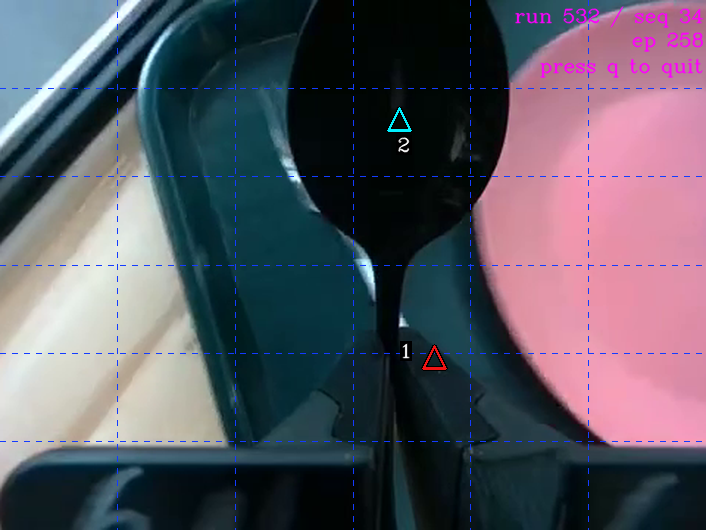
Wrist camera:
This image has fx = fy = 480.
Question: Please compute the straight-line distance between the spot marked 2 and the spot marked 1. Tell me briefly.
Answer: 0.04 m or so.

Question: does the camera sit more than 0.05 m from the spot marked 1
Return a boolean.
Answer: true

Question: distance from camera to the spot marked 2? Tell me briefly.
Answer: Roughly 0.09 m from the viewpoint.

